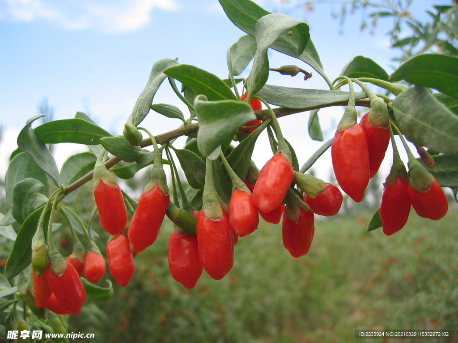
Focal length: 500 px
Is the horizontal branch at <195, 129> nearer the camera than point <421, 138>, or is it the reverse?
Point <421, 138> is nearer the lens.
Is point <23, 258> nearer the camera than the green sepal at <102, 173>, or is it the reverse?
The green sepal at <102, 173> is nearer the lens.
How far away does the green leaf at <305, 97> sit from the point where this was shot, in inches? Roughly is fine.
I'd say 6 inches.
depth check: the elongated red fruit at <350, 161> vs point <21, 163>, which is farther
That would be point <21, 163>.
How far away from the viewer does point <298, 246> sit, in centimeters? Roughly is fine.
That's 14 centimeters.
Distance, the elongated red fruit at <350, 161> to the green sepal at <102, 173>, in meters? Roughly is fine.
approx 0.07 meters
